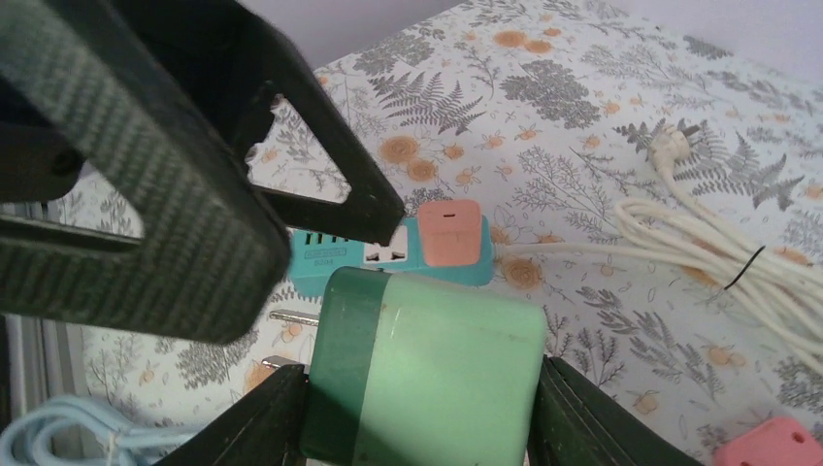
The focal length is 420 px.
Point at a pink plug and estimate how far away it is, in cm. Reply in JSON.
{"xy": [449, 218], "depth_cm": 27.8}
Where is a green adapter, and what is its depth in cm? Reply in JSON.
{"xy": [427, 359], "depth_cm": 7.8}
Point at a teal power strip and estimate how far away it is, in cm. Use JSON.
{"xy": [324, 252], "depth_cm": 32.6}
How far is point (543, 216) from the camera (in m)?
0.361
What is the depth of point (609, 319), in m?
0.299
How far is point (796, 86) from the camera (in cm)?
42.2
